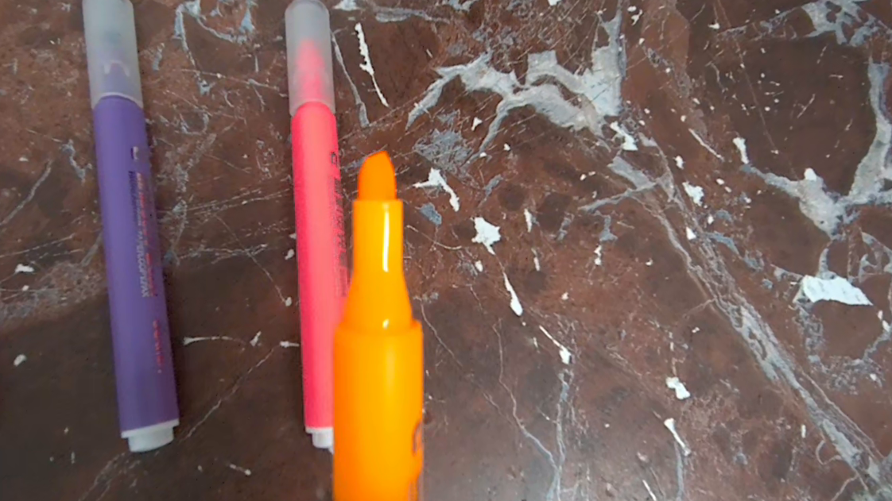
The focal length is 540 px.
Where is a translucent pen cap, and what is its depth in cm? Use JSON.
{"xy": [106, 6], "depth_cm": 17.3}
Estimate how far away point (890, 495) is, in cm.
18.4
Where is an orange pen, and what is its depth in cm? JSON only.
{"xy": [376, 472], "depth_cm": 7.3}
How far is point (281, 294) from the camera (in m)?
0.17
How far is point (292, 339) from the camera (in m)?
0.17
